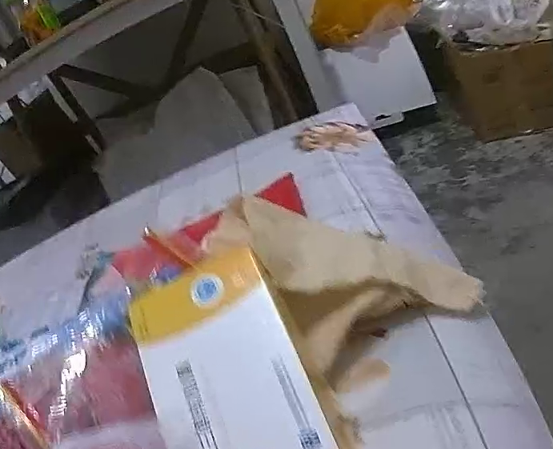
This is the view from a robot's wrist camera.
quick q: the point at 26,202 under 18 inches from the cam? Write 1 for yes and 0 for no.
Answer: 0
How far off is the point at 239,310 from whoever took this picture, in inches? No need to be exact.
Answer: Around 9 inches.
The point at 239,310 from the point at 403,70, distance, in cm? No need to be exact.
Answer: 151 centimetres
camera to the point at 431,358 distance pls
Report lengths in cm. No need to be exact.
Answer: It's about 24 centimetres away.
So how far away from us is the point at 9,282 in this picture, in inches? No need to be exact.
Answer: Approximately 23 inches.
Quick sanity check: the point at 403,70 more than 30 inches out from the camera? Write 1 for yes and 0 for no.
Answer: 1
